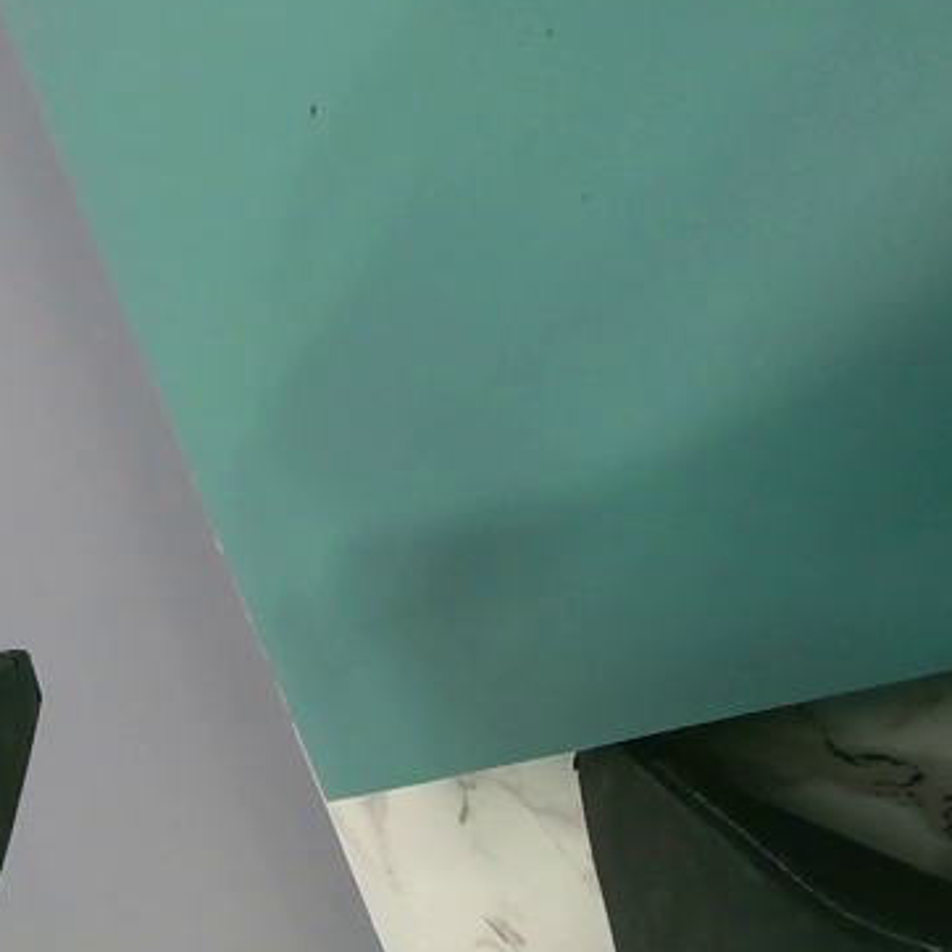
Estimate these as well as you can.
State the lateral offset of the teal sheet at (653, 348) with respect to the gripper tips. right: 1.7 inches
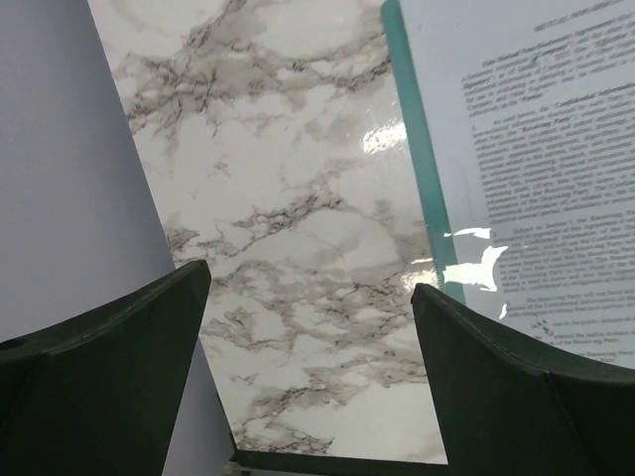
State the lateral offset of the teal folder at (431, 193) with respect to the gripper tips. right: 3.2 inches
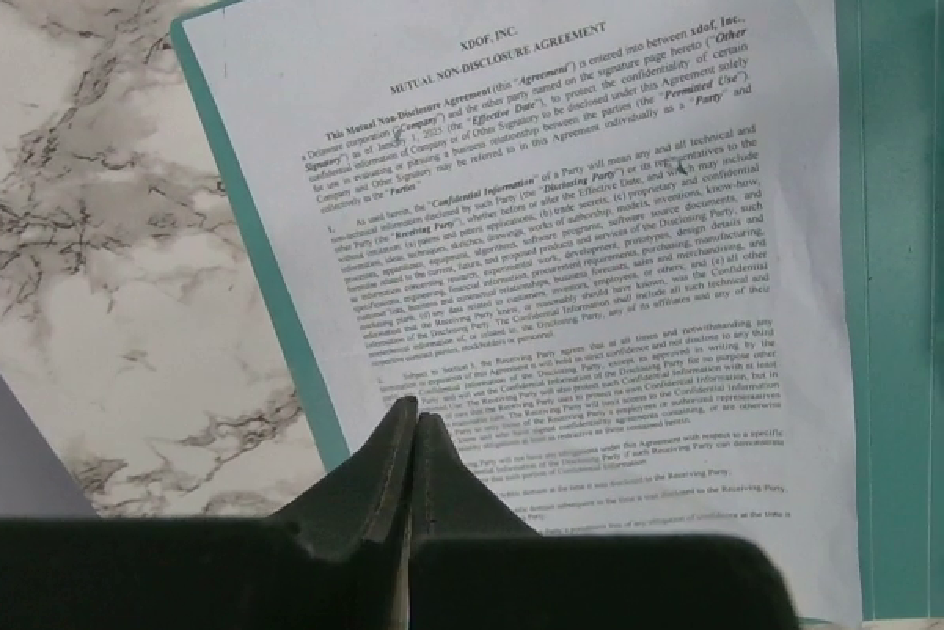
State the lateral offset of the teal folder at (889, 32) with respect to the gripper tips. right: 5.6 inches
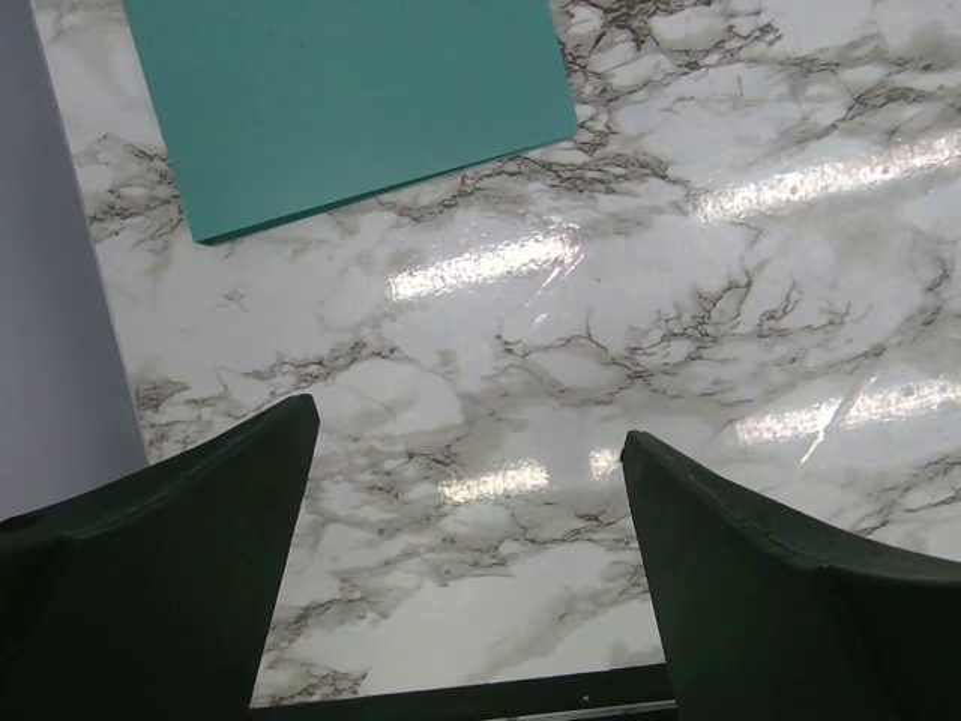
State the lateral offset of the teal folder at (298, 108) with respect to the gripper tips. left: 4.1 inches
